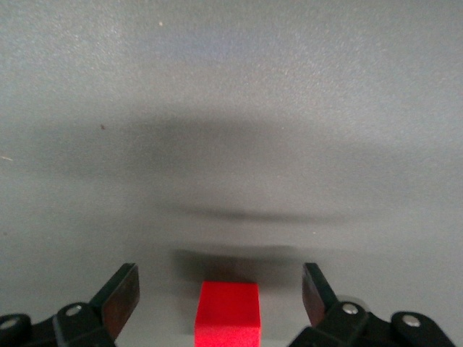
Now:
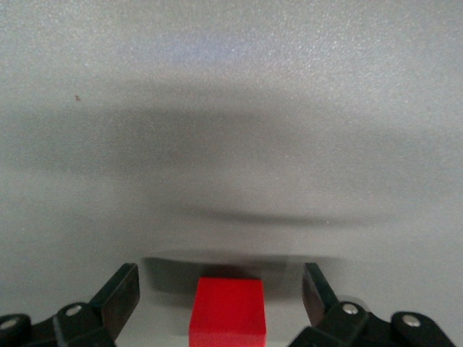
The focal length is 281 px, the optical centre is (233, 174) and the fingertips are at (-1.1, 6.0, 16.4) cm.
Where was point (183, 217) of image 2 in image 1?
[188, 218]
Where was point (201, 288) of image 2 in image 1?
[204, 291]
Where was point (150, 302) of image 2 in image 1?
[157, 299]
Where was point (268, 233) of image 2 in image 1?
[266, 230]
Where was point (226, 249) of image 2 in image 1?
[228, 245]
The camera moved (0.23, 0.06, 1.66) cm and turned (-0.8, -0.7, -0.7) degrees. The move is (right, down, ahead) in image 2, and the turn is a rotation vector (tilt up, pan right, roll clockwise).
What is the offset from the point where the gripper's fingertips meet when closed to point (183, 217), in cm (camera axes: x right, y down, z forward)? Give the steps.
Match in image 1: (188, 218)
Lens distortion: small
Corrected for the turn = (188, 218) rotated by (0.8, 0.7, 0.7) degrees = (191, 213)
Parallax in x = 191 - 183 = 8 px, too small to triangulate
Depth ≈ 14.4 cm
Right of the camera = (x - centre x) × depth / focal length = (183 - 233) × 14.4 / 281 = -2.6 cm
Down from the camera = (y - centre y) × depth / focal length = (217 - 174) × 14.4 / 281 = 2.2 cm
From the fingertips = (right, down, depth) - fingertips = (-2.6, 2.2, 14.4) - (-1.1, 6.0, 16.4) = (-1.5, -3.8, -2.0) cm
If I closed now, would that point be between the fingertips? no
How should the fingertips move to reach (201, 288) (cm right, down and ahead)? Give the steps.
Match in image 1: (204, 291)
Lens distortion: small
Corrected for the turn = (204, 291) rotated by (0.8, 0.7, 0.7) degrees = (206, 286)
Parallax in x = 206 - 201 = 5 px, too small to triangulate
Depth ≈ 14.4 cm
Right of the camera = (x - centre x) × depth / focal length = (201 - 233) × 14.4 / 281 = -1.6 cm
Down from the camera = (y - centre y) × depth / focal length = (288 - 174) × 14.4 / 281 = 5.8 cm
From the fingertips = (right, down, depth) - fingertips = (-1.6, 5.8, 14.4) - (-1.1, 6.0, 16.4) = (-0.5, -0.2, -2.0) cm
If I closed now, would that point be between the fingertips? yes
